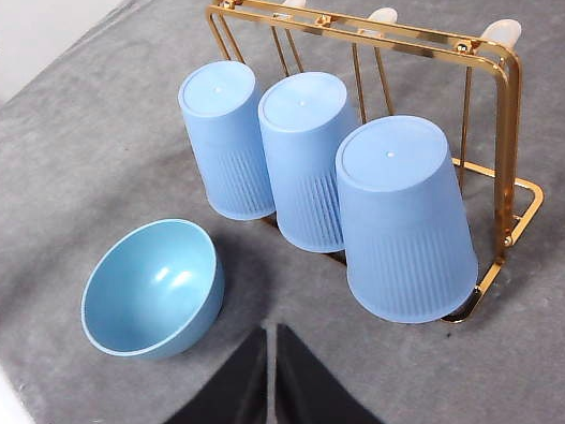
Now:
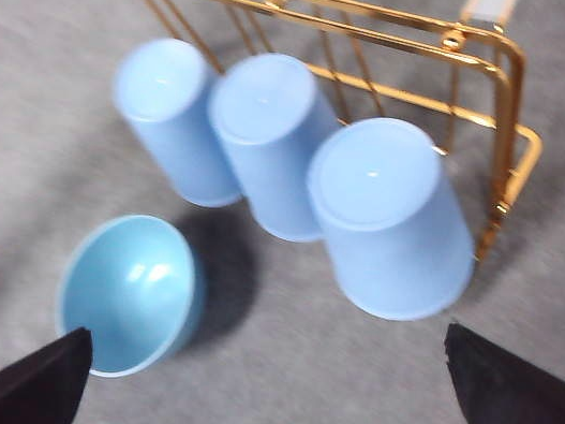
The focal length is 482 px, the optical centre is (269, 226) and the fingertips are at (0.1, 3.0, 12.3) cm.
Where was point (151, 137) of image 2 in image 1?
[201, 137]
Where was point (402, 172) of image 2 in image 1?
[415, 151]
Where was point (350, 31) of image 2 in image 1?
[380, 41]
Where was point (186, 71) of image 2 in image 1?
[238, 82]
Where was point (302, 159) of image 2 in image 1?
[331, 152]
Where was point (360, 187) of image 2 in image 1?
[378, 162]
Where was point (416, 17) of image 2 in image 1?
[434, 32]
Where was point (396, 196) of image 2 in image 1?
[408, 169]
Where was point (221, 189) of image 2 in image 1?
[253, 200]
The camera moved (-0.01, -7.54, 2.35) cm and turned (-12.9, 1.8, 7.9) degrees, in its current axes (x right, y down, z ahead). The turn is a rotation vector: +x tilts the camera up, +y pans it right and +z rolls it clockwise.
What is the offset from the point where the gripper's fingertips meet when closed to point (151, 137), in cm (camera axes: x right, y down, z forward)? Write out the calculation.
Same point in image 1: (201, 137)
Lens distortion: small
With the camera's turn undone = (201, 137) rotated by (12.9, -1.8, -7.9) degrees = (160, 30)
Shift in y = 30 − 137 = -107 px
Pixels from centre = 30 − 226 = -196 px
Depth = (focal length × move down − pixels from centre × move ahead) / shift = (482 × (-7.54) − (-196) × 2.35) / (-107) = (-3634.28 − (-460.6)) / (-107) = -3173.68 / (-107) = 29.7 cm
Right of the camera = (x − centre x) × depth / focal length = (151 − 269) × 29.7 / 482 = -7.3 cm
Down from the camera = (y − centre y) × depth / focal length = (137 − 226) × 29.7 / 482 = -5.5 cm
Offset = (right, down, depth) − fingertips = (-7.3, -5.5, 29.7) − (0.1, 3.0, 12.3) = (-7.4, -8.5, 17.4) cm
Between the fingers? no
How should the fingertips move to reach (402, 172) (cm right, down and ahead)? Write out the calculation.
Same point in image 1: (415, 151)
Lens distortion: small
With the camera's turn undone = (415, 151) rotated by (12.9, -1.8, -7.9) degrees = (388, 15)
Shift in y = 15 − 172 = -157 px
Pixels from centre = 15 − 226 = -211 px
Depth = (focal length × move down − pixels from centre × move ahead) / shift = (482 × (-7.54) − (-211) × 2.35) / (-157) = (-3634.28 − (-495.85)) / (-157) = -3138.43 / (-157) = 20.0 cm
Right of the camera = (x − centre x) × depth / focal length = (402 − 269) × 20.0 / 482 = 5.5 cm
Down from the camera = (y − centre y) × depth / focal length = (172 − 226) × 20.0 / 482 = -2.2 cm
Offset = (right, down, depth) − fingertips = (5.5, -2.2, 20.0) − (0.1, 3.0, 12.3) = (5.4, -5.2, 7.7) cm
Between the fingers? no
